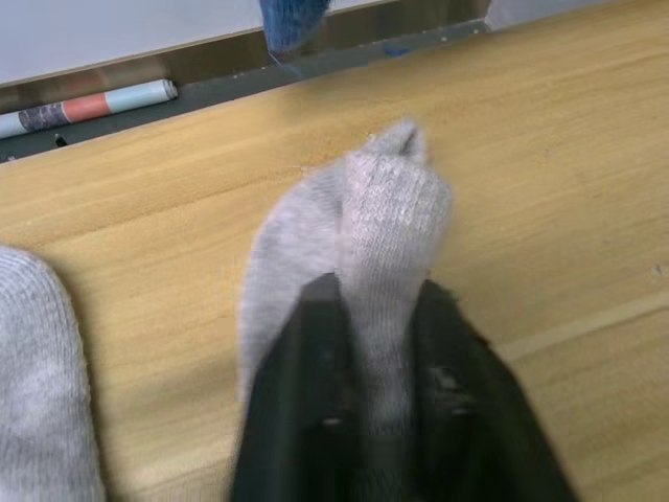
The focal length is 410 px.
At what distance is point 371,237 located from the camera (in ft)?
0.28

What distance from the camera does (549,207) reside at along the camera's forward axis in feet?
0.38

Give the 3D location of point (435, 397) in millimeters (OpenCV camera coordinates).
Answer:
(16, 23, 64)

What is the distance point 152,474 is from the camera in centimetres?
8.0

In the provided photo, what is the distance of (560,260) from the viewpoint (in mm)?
107

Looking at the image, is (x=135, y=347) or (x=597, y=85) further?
(x=597, y=85)

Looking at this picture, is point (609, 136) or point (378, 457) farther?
point (609, 136)

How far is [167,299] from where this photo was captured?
0.10m

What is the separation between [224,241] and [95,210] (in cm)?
4.6

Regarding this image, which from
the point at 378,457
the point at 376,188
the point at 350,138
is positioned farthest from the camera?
the point at 350,138

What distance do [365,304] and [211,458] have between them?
0.04 m

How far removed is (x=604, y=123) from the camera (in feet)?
0.44

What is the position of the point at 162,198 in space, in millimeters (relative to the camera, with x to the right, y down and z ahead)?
(-51, -15, 120)

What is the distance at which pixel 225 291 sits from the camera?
96 millimetres

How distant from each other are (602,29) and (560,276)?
111mm

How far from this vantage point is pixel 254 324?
9.1 cm

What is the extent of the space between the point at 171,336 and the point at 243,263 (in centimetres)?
2.6

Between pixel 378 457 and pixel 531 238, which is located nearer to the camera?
pixel 378 457

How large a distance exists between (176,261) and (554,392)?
0.315 feet

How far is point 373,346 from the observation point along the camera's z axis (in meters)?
0.07

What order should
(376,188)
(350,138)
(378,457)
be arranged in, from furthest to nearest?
(350,138), (376,188), (378,457)

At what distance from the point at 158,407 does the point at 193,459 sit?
19 millimetres

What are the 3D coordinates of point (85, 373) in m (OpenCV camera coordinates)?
(-0.059, 0.030, 0.096)
